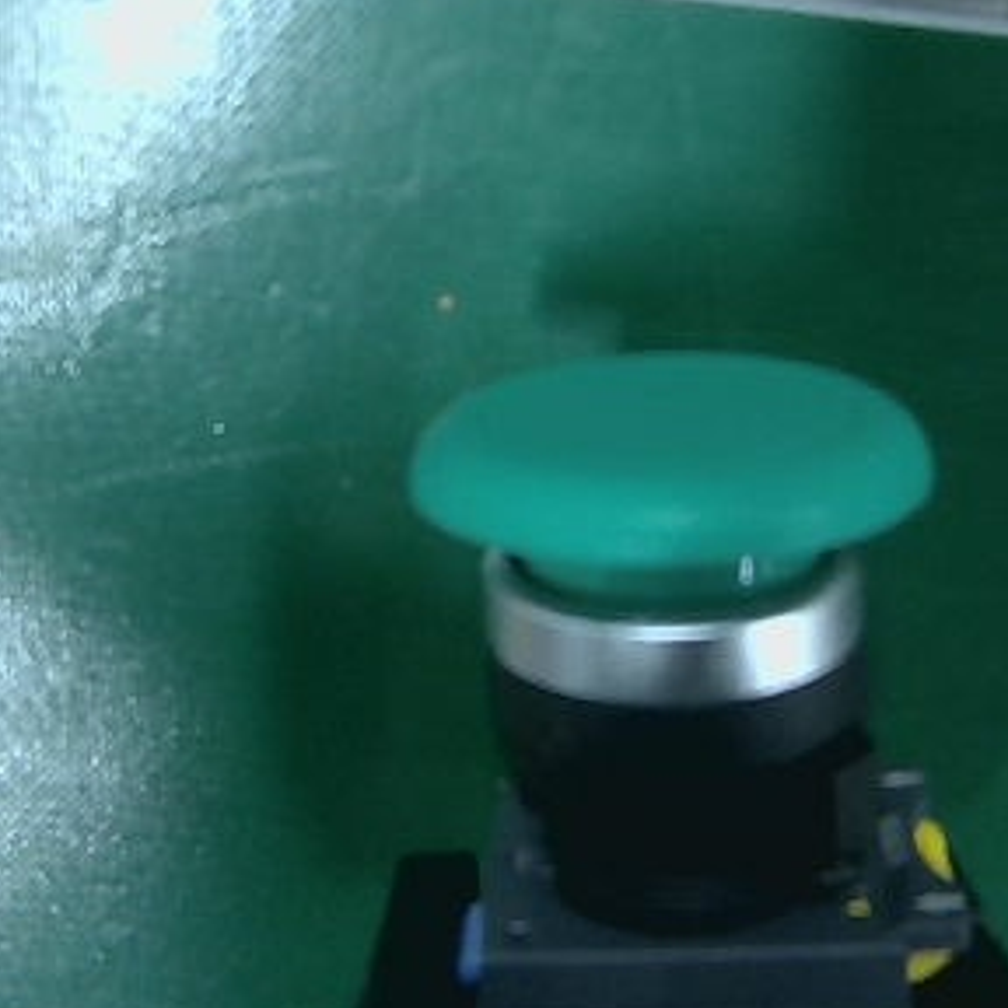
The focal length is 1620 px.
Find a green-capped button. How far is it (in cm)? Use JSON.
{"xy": [652, 477], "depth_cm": 12.7}
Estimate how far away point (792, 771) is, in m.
0.13
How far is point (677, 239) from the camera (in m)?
0.15
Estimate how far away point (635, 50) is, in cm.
14.9
